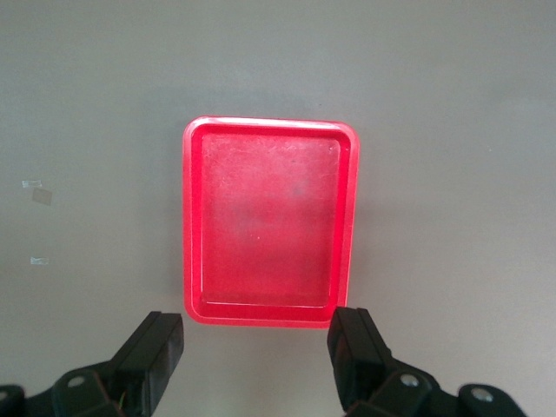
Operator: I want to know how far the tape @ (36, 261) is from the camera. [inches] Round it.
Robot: 22 inches.
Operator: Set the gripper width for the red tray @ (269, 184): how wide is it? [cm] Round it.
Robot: 26 centimetres.
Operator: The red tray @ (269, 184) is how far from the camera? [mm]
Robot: 540 millimetres.
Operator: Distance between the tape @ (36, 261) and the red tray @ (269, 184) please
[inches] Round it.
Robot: 16 inches.
